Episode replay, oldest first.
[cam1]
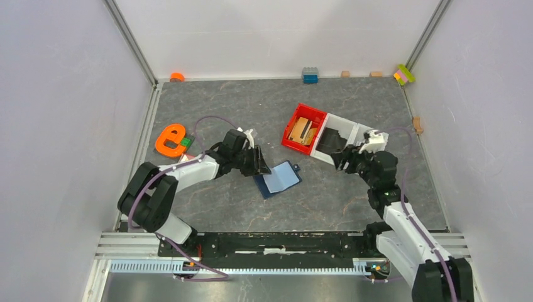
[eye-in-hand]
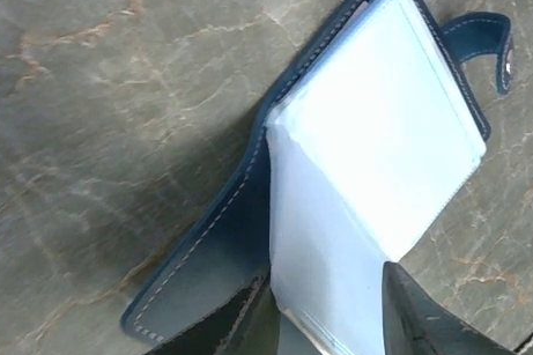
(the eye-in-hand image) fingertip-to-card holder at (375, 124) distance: 2.7 inches
